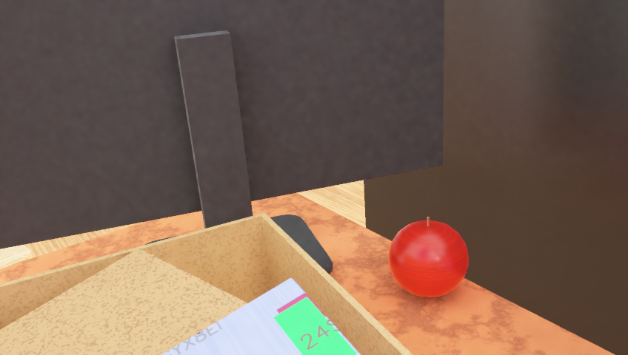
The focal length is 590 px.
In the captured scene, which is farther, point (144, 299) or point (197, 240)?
point (197, 240)

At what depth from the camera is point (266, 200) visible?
0.904 m

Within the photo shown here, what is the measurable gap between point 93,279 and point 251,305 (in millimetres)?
231

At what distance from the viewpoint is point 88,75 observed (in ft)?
1.996

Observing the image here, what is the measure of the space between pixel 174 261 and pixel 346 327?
187mm

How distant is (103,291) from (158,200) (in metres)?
0.233

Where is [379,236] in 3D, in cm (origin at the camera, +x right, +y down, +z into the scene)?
(8.5, 7.6, 77.0)

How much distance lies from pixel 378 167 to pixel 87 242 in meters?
0.411

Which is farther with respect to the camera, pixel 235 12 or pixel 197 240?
pixel 235 12

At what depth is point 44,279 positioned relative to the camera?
0.498m

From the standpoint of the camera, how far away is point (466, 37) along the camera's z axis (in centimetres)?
82.6

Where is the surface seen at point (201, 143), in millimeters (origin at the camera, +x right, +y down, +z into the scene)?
(-122, -36, 641)

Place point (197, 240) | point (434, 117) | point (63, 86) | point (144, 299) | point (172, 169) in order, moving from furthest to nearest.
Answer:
point (434, 117), point (172, 169), point (63, 86), point (197, 240), point (144, 299)

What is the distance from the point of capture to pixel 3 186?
2.034 ft

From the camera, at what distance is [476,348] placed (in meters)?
0.552

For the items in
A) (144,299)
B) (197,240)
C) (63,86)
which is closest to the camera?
(144,299)

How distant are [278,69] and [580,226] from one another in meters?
0.435

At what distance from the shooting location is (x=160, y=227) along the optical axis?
842 mm

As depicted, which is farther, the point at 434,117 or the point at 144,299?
the point at 434,117

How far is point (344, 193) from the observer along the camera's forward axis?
110.36 inches

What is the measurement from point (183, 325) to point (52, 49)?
0.346 m

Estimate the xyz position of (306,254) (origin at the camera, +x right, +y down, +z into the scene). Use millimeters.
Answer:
(-7, 65, 496)

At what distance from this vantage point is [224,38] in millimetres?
610
